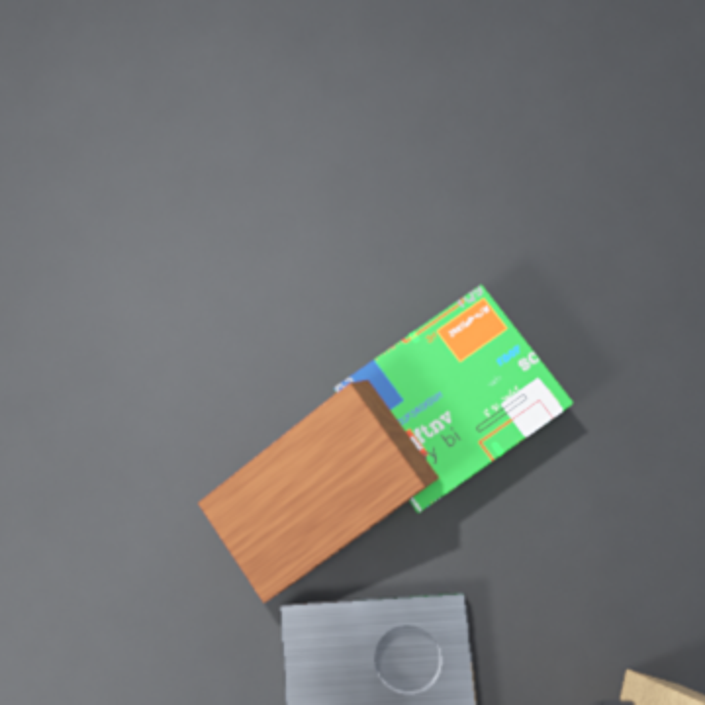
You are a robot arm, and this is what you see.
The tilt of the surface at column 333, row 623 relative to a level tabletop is 0°.
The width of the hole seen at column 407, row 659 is 3 centimeters.
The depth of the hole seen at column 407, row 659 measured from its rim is 1 centimeter.
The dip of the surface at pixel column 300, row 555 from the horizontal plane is 22°.
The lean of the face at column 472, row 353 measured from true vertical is 90°.
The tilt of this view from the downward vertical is 12°.
